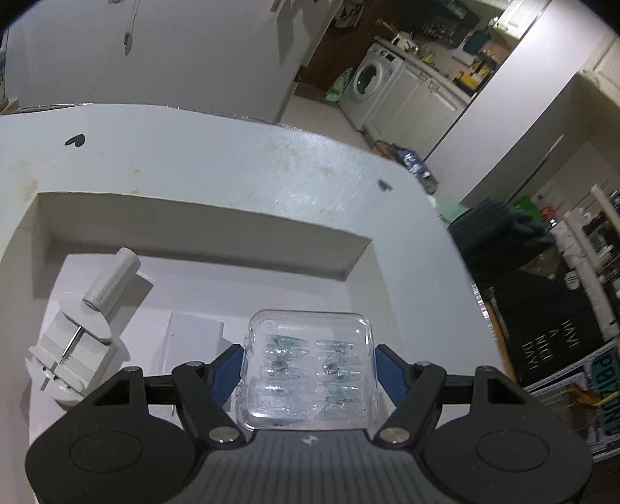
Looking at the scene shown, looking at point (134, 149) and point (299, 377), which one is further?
point (134, 149)

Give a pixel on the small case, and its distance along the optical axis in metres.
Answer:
(310, 368), 0.134 metres

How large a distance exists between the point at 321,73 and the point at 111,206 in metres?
3.104

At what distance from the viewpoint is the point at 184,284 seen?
19.7 centimetres

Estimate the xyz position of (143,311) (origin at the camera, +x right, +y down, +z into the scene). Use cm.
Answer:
(-11.3, 2.0, 17.3)

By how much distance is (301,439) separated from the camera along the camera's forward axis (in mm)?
59

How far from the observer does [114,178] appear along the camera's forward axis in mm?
218

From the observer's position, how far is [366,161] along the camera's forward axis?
420mm

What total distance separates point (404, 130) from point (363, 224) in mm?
1902

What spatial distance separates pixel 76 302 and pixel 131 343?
45 millimetres

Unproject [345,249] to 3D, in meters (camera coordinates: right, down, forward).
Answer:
(0.029, -0.028, 0.235)

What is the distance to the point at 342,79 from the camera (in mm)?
2393

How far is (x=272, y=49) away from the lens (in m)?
0.688

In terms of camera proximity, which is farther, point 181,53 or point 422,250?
point 181,53

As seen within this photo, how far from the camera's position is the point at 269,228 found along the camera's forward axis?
0.208m

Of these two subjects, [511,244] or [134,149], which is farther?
[511,244]

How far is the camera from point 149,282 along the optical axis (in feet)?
0.610

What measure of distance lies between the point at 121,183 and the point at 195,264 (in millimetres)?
121
